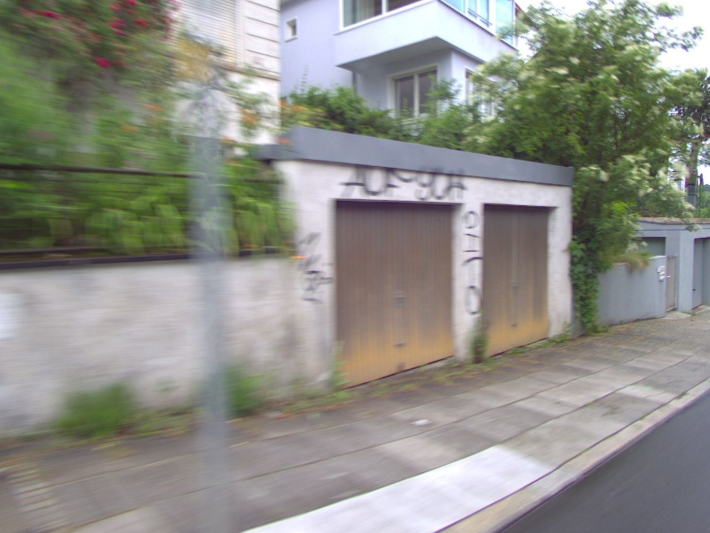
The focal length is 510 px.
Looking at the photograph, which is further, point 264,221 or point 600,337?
point 600,337

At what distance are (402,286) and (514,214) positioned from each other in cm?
275

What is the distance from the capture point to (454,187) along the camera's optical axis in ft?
21.5

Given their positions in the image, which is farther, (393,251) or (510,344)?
(510,344)

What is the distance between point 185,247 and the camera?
4454 millimetres

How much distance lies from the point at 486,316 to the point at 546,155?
3849 mm

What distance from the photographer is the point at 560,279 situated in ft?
28.9

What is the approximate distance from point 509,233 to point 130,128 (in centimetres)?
539

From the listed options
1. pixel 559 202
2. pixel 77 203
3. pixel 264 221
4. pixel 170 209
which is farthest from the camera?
pixel 559 202

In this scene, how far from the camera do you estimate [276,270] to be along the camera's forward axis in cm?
483

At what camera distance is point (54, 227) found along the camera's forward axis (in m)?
3.77

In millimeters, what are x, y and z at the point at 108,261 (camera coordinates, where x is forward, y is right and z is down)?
(3793, -1839, -34)

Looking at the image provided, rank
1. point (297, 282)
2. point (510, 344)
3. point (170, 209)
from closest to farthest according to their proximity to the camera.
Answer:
point (170, 209), point (297, 282), point (510, 344)

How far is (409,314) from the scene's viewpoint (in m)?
6.28

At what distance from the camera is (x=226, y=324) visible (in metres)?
4.44

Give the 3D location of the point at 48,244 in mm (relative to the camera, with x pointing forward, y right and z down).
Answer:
(3768, -2282, -158)

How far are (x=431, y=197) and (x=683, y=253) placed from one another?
11.3 metres

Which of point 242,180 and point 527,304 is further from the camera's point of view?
point 527,304

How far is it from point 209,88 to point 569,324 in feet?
27.2

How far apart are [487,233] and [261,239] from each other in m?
3.77

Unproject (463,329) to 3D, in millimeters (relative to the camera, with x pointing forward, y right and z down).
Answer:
(6974, 1457, 816)

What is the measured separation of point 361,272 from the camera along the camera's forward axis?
5.69m

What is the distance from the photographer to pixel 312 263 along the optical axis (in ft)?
16.4
